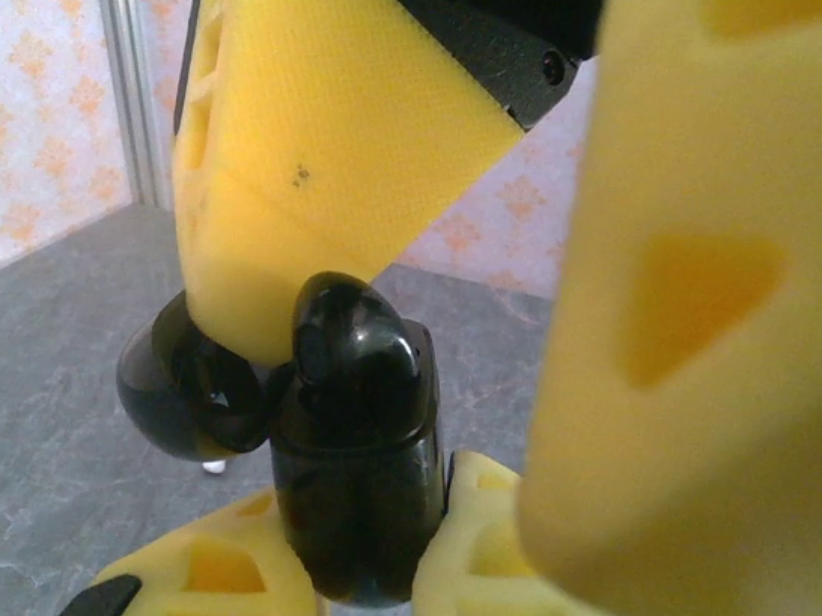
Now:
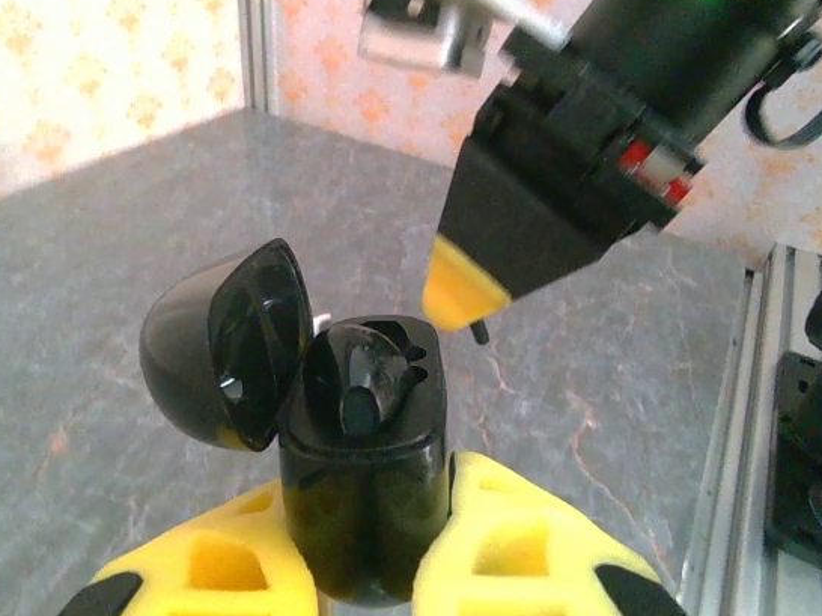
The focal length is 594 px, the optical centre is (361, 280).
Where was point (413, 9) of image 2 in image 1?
moved
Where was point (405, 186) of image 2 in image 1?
hidden
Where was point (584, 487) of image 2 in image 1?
hidden
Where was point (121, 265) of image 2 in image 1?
out of view
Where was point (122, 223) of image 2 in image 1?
[0, 359]
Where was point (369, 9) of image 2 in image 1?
moved
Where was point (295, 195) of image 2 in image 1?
hidden
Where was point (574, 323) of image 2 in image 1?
[484, 415]
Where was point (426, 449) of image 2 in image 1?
on the gripper
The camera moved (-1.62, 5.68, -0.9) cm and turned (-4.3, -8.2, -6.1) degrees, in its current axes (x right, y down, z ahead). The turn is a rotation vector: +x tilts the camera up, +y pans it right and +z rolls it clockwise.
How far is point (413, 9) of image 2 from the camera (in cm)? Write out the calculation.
In image 1: it moved, so can't triangulate
Depth by eye ≈ 20.2 cm
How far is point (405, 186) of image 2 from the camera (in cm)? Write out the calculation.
In image 1: hidden, so can't triangulate
Depth by eye ≈ 71.6 cm
